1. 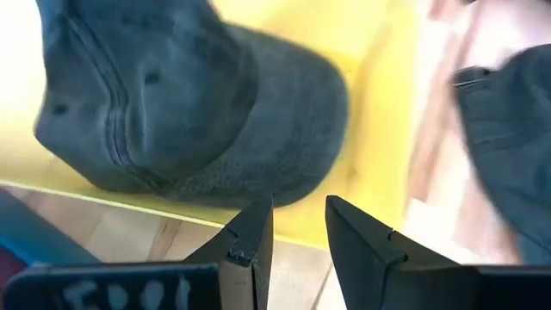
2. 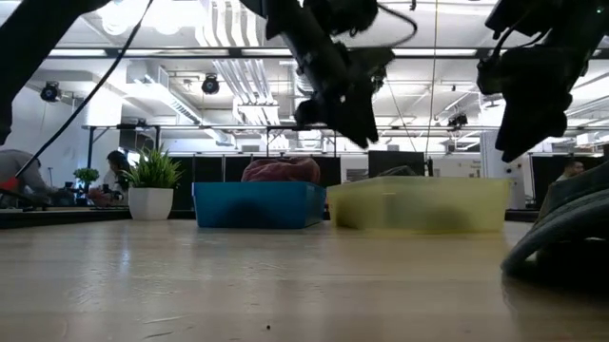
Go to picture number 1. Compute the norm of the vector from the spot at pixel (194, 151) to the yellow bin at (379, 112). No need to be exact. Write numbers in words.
Sixteen centimetres
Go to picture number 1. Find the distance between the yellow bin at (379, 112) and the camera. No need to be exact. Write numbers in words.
Twenty-five centimetres
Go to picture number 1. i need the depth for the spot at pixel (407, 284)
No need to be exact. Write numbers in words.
Five centimetres
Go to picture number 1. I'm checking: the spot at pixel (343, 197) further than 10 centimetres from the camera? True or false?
True
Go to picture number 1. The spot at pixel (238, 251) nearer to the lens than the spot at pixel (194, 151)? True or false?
True
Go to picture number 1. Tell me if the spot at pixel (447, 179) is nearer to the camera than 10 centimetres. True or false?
False
